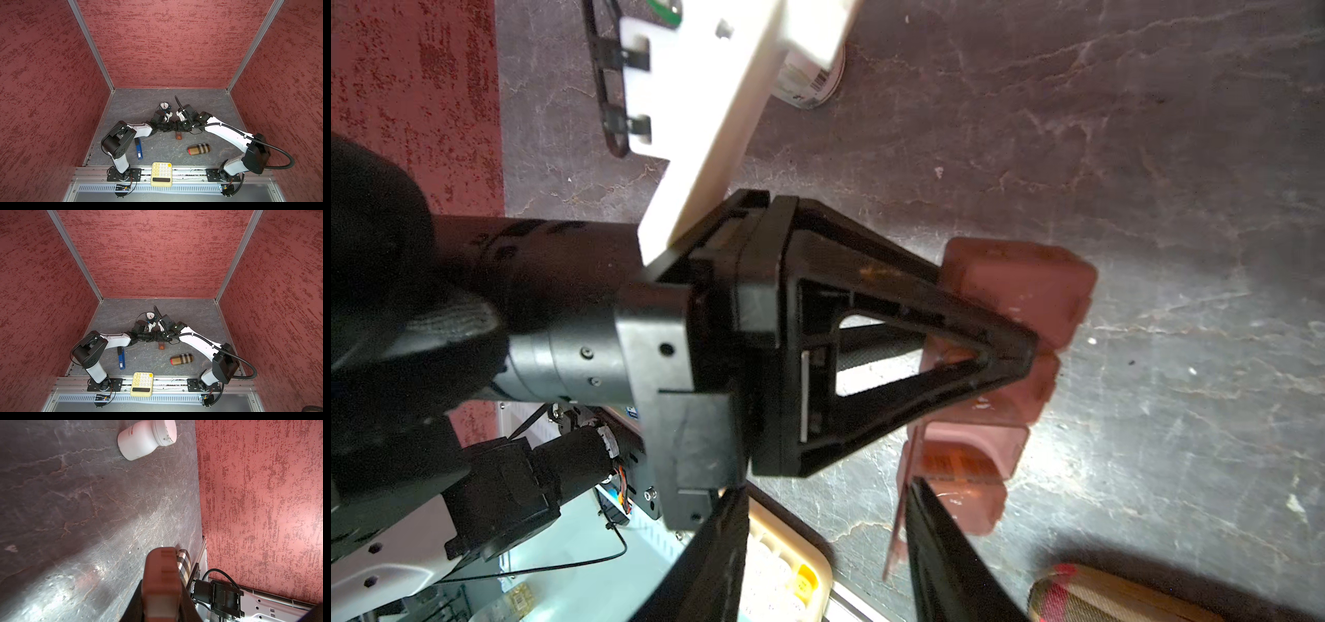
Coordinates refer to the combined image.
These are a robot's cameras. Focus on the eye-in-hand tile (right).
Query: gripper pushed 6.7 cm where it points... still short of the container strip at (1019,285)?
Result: no
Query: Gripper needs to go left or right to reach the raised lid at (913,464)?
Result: right
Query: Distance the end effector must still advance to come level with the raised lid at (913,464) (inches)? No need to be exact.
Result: about 1 in
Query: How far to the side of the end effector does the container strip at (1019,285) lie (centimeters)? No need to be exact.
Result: right: 6 cm
